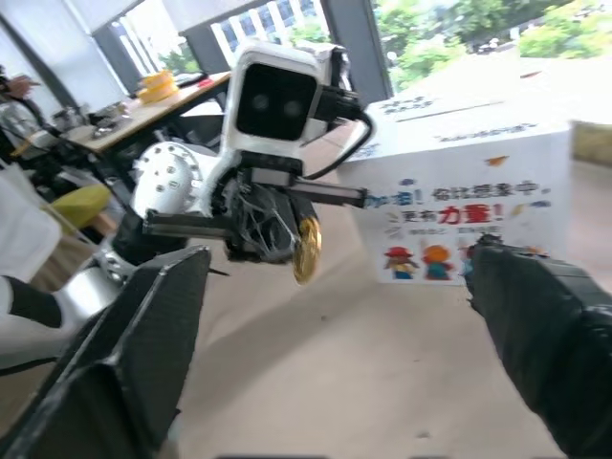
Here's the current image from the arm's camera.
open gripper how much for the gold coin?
1.3 cm
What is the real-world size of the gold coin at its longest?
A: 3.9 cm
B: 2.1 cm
A
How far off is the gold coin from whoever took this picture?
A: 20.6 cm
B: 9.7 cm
A
